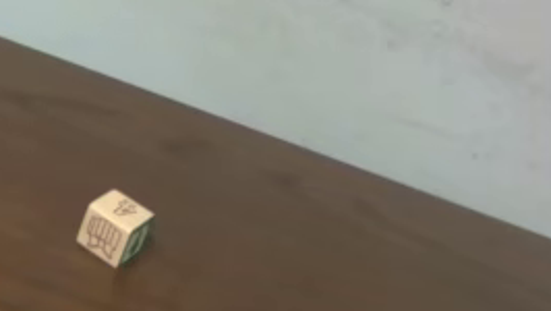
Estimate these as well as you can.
(1) Quick one: depth of the surface at 160,79?
Options: 21cm | 63cm | 36cm | 12cm
Solution: 63cm
(2) Which one is farther, camera-wise: the surface at 117,287 or the surface at 440,54?
Options: the surface at 440,54 | the surface at 117,287
Solution: the surface at 440,54
(3) how far between the surface at 336,129 and the surface at 160,79
Options: 4cm | 6cm | 17cm | 10cm
Solution: 17cm
